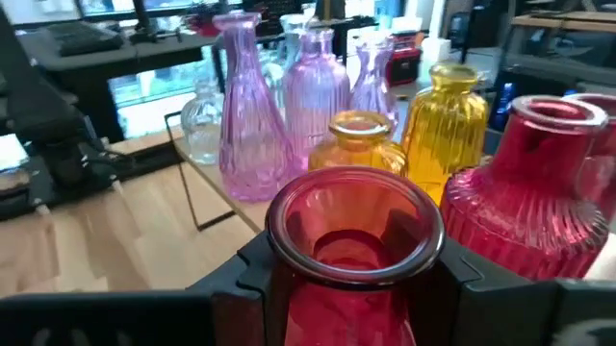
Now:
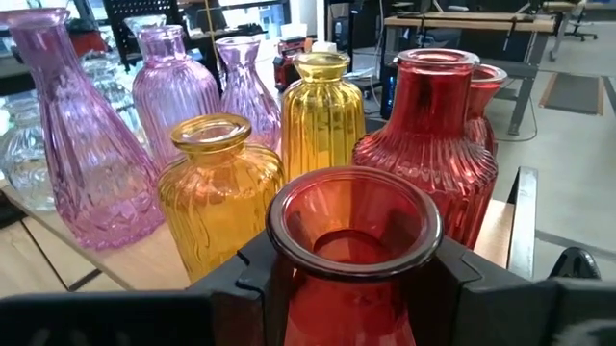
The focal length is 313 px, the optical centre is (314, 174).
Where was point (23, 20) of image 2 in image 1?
[232, 25]
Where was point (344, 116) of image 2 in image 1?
[467, 127]
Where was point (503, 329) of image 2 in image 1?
on the gripper
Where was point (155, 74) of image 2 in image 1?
[304, 68]
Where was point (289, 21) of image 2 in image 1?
[402, 14]
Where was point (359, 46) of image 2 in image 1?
[477, 45]
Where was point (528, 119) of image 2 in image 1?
out of view
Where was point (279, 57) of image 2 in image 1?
[387, 50]
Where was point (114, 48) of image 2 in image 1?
hidden
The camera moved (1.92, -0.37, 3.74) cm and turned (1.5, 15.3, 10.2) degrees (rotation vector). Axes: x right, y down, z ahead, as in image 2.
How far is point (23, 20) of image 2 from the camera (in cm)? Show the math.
Match in image 1: (232, 25)
Lens distortion: small
Corrected for the turn = (232, 25) rotated by (-1.5, -15.3, -10.2) degrees = (107, 43)
Disparity in x = 107 - 23 = 84 px
Pixels from centre = 107 - 314 = -207 px
Depth = (focal length * move right - pixels from centre * move ahead) / disparity = (313 * 1.92 - (-207) * 3.74) / 84 = (600.96 - (-774.18)) / 84 = 1375.14 / 84 = 16.4 cm
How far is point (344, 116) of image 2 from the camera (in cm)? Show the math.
Match in image 1: (467, 127)
Lens distortion: small
Corrected for the turn = (467, 127) rotated by (-1.5, -15.3, -10.2) degrees = (365, 122)
Disparity in x = 365 - 344 = 21 px
Pixels from centre = 365 - 314 = 51 px
Depth = (focal length * move right - pixels from centre * move ahead) / disparity = (313 * 1.92 - 51 * 3.74) / 21 = (600.96 - 190.74) / 21 = 410.22 / 21 = 19.5 cm
